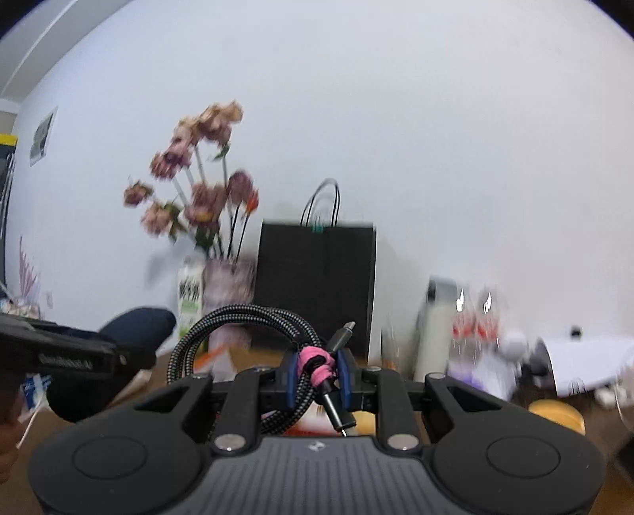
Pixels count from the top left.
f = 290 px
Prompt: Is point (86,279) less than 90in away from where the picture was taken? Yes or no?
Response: Yes

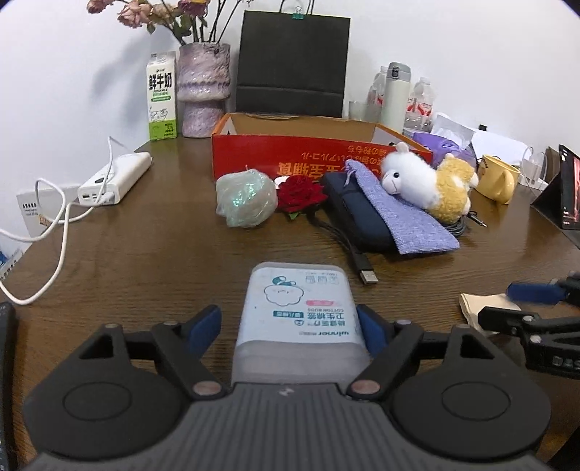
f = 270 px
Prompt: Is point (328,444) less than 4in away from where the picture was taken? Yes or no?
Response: Yes

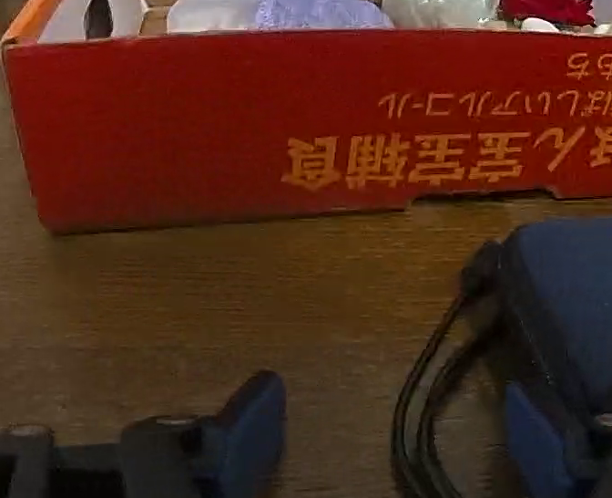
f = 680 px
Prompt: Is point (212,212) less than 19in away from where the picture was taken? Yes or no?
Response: Yes

